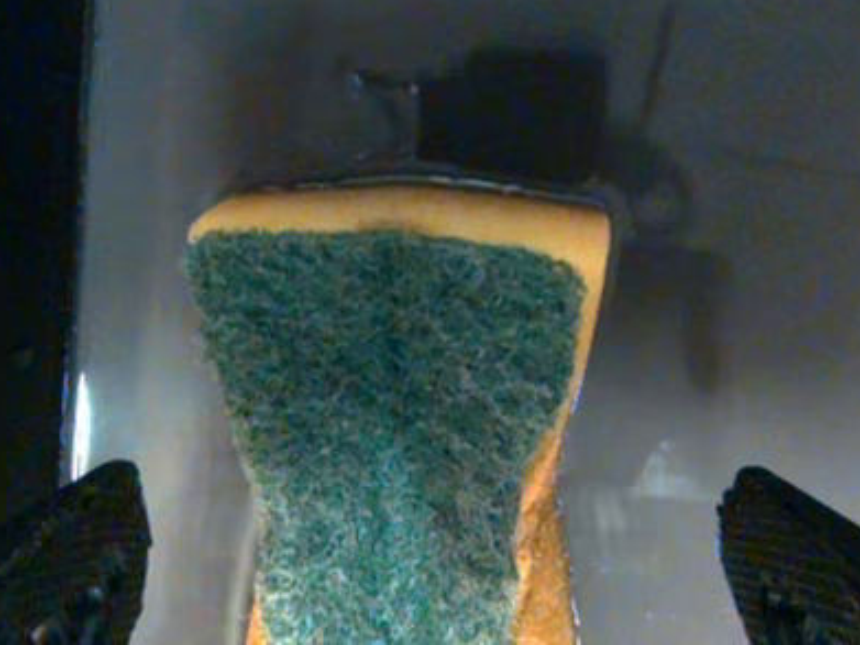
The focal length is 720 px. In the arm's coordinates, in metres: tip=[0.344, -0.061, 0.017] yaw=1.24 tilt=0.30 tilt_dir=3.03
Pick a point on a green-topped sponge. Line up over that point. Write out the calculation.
Green-topped sponge: pixel (394, 401)
Going straight down, the gripper lands at: (426, 502)
Offset right in the image ≈ -0.004 m
Offset up in the image ≈ 0.017 m
Image right, in the arm's axes = (cos(yaw), sin(yaw)) = (cos(1.24), sin(1.24)) = (0.325, 0.946)
Image up, in the arm's axes = (-sin(yaw), cos(yaw)) = (-0.946, 0.325)
Move = offset right × image right + offset up × image up = -0.004 × (0.325, 0.946) + 0.017 × (-0.946, 0.325) = (-0.017, 0.002) m
Goal = tip + move = (0.344, -0.061) + (-0.017, 0.002) = (0.327, -0.059) m
Distance to move = √((-0.017)² + 0.002²) = 0.017 m
Lined up before moving (within 0.02 m)? 0.017 < 0.02, so yes
